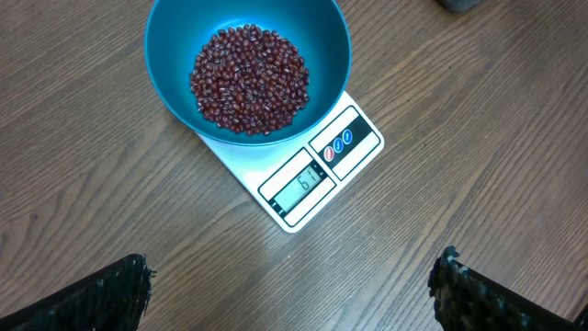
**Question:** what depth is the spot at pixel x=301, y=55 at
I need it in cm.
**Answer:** 31.0 centimetres

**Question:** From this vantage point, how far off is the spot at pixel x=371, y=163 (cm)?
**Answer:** 34.8 centimetres

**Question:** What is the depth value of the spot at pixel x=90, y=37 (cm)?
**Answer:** 32.6 centimetres

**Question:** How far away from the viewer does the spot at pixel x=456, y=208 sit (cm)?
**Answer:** 35.4 centimetres

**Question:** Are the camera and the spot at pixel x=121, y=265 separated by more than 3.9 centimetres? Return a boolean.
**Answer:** True

